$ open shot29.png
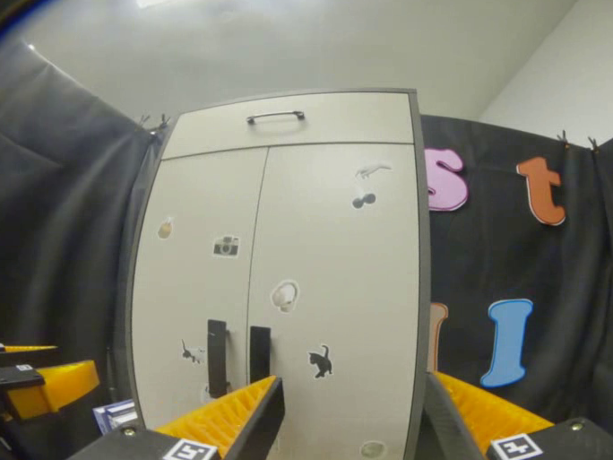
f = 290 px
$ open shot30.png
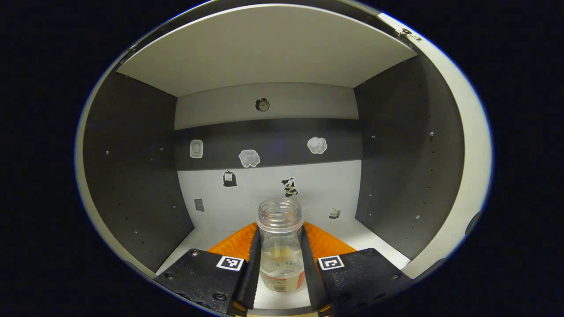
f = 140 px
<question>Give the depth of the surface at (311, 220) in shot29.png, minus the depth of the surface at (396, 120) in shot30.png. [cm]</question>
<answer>25.7</answer>
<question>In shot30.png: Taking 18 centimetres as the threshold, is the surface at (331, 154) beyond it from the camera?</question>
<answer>yes</answer>
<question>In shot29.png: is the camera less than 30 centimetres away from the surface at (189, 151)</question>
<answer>no</answer>
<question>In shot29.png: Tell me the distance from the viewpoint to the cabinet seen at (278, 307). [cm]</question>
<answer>41.1</answer>
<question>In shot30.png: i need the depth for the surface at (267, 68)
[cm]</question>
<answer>22.3</answer>
